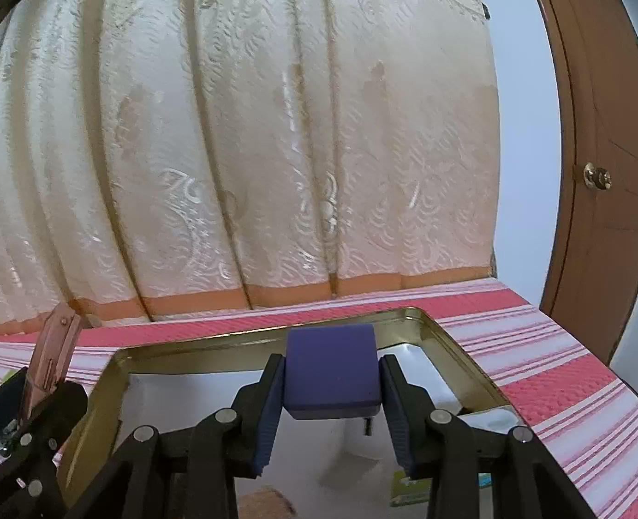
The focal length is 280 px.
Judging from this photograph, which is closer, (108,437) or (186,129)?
(108,437)

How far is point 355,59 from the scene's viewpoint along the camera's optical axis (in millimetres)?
242

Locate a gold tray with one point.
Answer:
(456, 353)

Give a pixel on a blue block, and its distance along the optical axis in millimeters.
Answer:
(332,367), 106 millimeters

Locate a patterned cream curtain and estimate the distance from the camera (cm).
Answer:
(244, 155), 29.9 cm

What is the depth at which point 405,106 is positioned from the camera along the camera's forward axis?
280 mm

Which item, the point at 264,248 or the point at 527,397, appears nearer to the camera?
the point at 527,397

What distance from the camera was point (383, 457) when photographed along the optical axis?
0.488 ft

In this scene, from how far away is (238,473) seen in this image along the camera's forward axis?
0.059 m

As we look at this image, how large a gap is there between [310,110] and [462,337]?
0.977 feet

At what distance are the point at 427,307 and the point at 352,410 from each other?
273 mm

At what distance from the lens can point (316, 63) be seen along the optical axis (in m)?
0.258

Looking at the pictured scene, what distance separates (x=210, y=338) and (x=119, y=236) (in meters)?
0.219

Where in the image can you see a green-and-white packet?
(485, 479)

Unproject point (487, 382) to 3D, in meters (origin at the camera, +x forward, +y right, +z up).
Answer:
(0.148, 0.109, -0.077)

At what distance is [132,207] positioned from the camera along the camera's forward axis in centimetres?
29.6

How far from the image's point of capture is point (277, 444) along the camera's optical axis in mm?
167

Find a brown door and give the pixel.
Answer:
(605, 178)

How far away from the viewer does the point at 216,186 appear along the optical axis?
0.997 ft

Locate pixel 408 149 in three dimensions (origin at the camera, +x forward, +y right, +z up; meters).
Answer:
(0.303, 0.102, 0.130)

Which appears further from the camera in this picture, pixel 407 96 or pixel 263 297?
pixel 263 297

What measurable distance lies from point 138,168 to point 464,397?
1.320 feet
